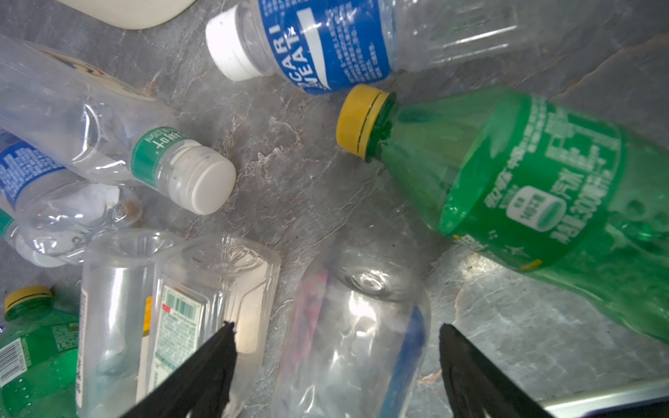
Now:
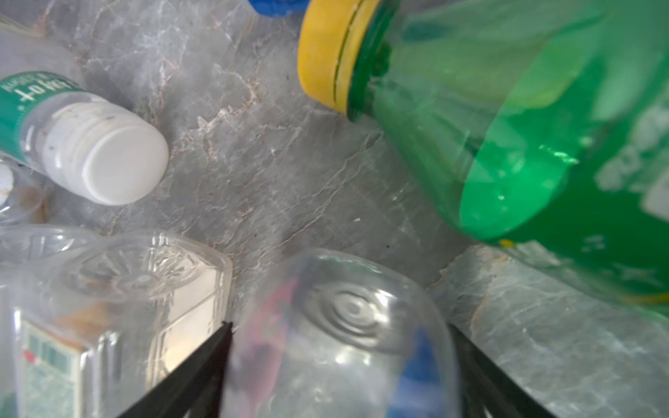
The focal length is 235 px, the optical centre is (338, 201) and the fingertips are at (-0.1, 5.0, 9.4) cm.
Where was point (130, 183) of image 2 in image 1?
[215, 199]
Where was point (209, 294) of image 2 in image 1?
[264, 280]
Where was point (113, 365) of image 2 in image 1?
[219, 313]
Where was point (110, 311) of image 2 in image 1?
[215, 281]
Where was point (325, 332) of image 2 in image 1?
[350, 288]
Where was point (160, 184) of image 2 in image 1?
[228, 200]
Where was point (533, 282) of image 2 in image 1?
[498, 272]
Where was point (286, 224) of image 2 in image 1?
[320, 229]
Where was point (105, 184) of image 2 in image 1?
[202, 201]
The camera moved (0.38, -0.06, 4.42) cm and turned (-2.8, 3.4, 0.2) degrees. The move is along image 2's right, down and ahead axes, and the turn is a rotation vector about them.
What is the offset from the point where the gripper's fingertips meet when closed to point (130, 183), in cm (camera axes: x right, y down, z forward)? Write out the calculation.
In image 1: (215, 199)
Lens distortion: small
Without the rotation = (215, 199) rotated by (2.8, -3.4, -0.2) degrees = (196, 188)
Parallax in x = 196 − 130 = 66 px
Pixels from centre = 196 − 338 = -142 px
Depth = (focal length × move right − pixels from centre × move ahead) / parallax = (235 × 0.38 − (-142) × 4.42) / 66 = (89.3 − (-627.64)) / 66 = 716.94 / 66 = 10.9 cm
Right of the camera = (x − centre x) × depth / focal length = (130 − 338) × 10.9 / 235 = -9.6 cm
Down from the camera = (y − centre y) × depth / focal length = (183 − 201) × 10.9 / 235 = -0.8 cm
Offset = (right, down, depth) − fingertips = (-9.6, -0.8, 10.9) − (-0.1, 5.0, 9.4) = (-9.5, -5.8, 1.5) cm
Between the fingers? no
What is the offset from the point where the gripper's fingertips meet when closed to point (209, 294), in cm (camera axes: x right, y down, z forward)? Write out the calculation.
In image 1: (264, 280)
Lens distortion: small
Without the rotation = (264, 280) rotated by (2.8, -3.4, -0.2) degrees = (250, 269)
Parallax in x = 250 − 209 = 41 px
Pixels from centre = 250 − 338 = -88 px
Depth = (focal length × move right − pixels from centre × move ahead) / parallax = (235 × 0.38 − (-88) × 4.42) / 41 = (89.3 − (-388.96)) / 41 = 478.26 / 41 = 11.7 cm
Right of the camera ≈ -6.4 cm
Down from the camera ≈ 4.3 cm
Offset = (right, down, depth) − fingertips = (-6.4, 4.3, 11.7) − (-0.1, 5.0, 9.4) = (-6.3, -0.7, 2.3) cm
Between the fingers? no
